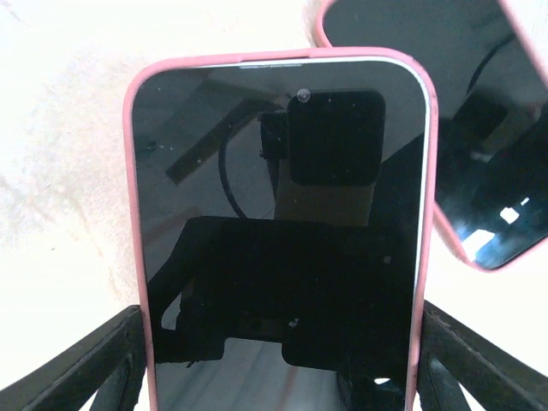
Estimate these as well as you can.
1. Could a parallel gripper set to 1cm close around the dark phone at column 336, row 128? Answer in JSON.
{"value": false}
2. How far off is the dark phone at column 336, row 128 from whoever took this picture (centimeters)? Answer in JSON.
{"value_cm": 7.4}
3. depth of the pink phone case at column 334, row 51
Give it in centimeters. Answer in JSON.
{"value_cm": 7.1}
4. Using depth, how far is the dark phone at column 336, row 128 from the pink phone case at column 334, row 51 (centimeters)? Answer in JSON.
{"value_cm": 1.6}
